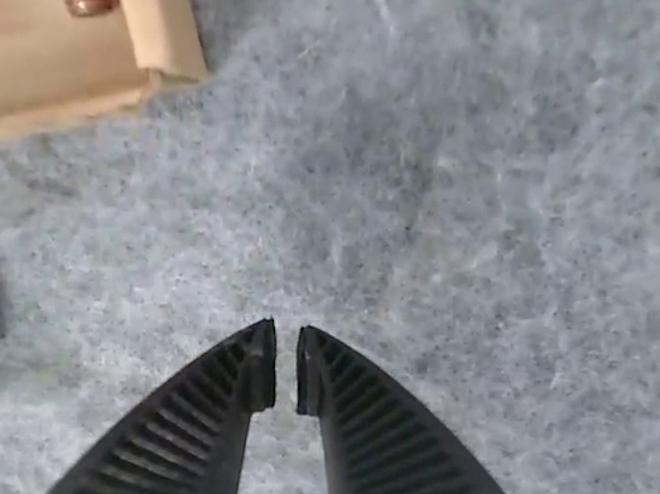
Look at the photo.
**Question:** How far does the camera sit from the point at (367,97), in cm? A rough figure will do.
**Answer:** 13 cm

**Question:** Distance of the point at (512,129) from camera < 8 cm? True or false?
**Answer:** false

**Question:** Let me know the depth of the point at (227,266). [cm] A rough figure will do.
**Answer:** 14 cm

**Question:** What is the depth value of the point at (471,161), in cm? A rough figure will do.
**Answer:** 13 cm

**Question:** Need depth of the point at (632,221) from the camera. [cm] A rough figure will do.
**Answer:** 13 cm

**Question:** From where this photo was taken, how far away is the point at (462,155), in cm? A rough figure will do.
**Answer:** 13 cm

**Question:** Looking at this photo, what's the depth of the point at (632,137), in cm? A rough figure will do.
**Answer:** 13 cm

